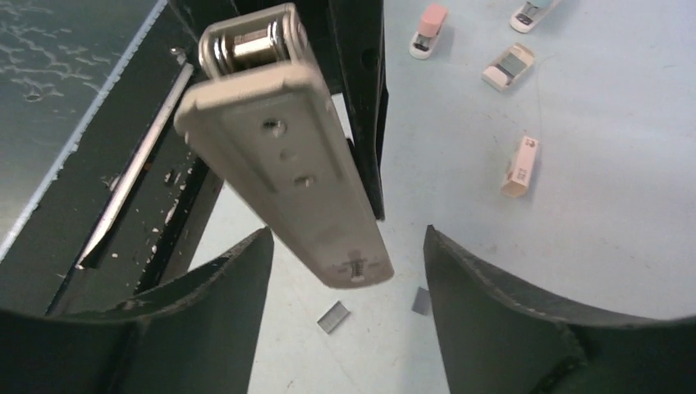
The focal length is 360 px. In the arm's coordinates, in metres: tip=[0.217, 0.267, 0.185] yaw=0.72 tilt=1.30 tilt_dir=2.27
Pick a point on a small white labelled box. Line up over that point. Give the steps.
Small white labelled box: at (520, 167)
Going straight down, the gripper lands at: (347, 237)
Offset right in the picture ≈ 0.176 m
Offset up in the picture ≈ 0.116 m
Picture right, in the arm's axes = (cos(yaw), sin(yaw)) = (cos(0.72), sin(0.72)) = (0.752, 0.659)
Picture up, in the arm's axes = (-sin(yaw), cos(yaw)) = (-0.659, 0.752)
Move = offset right × picture right + offset up × picture up = 0.176 × (0.752, 0.659) + 0.116 × (-0.659, 0.752) = (0.056, 0.203) m
New position = tip + move = (0.217, 0.267) + (0.056, 0.203) = (0.273, 0.470) m
Distance to move = √(0.056² + 0.203²) = 0.211 m
Lined up before the move (within 0.02 m)? 0.211 ≥ 0.02, so no
